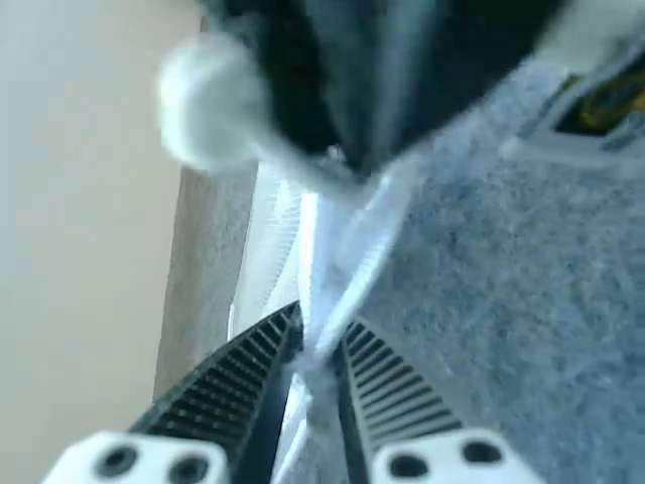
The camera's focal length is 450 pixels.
**Question:** In terms of depth, which comes first from the camera: the surface at (150, 186) or the surface at (547, 204)?
**Answer:** the surface at (547, 204)

**Question:** So how far away from us is the surface at (177, 262) in this picture?
**Answer:** 476 mm

**Question:** What's the range from the camera to the surface at (387, 395)?
**Answer:** 92 mm

**Question:** How far into the scene is the surface at (50, 451), counting from the camera?
**Answer:** 428 mm

**Question:** Estimate the distance between the camera and the surface at (540, 415).
**Answer:** 149 mm

**Question:** Find the depth of the surface at (530, 440).
**Answer:** 150 mm

**Question:** What distance separates the surface at (547, 204) from the surface at (150, 186)?
**Answer:** 423 mm

**Question:** Estimate, in the real 3D scene, the distance from the surface at (387, 395) to the surface at (50, 451).
**Answer:** 462 mm

